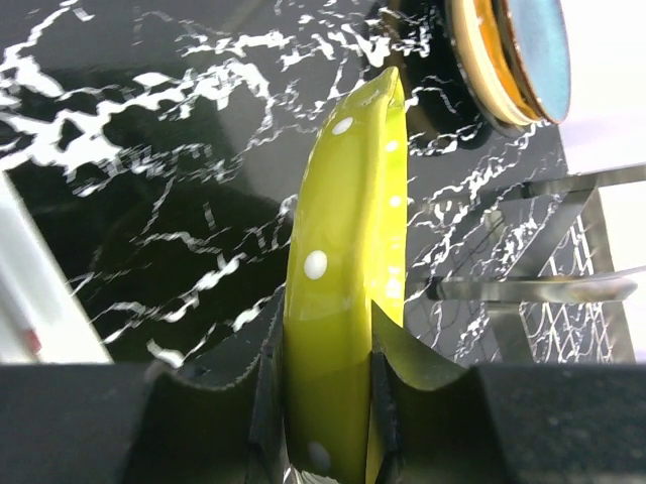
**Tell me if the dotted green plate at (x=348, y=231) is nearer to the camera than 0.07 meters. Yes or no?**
No.

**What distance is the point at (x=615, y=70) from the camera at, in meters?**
Approx. 0.562 meters.

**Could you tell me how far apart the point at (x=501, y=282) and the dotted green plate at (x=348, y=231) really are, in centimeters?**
Approx. 26.2 centimeters.

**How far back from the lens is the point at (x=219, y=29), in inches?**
Approx. 9.7 inches.

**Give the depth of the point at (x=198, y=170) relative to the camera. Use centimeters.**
Approx. 23.0 centimeters.

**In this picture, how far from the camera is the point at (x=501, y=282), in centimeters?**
Approx. 32.5 centimeters.

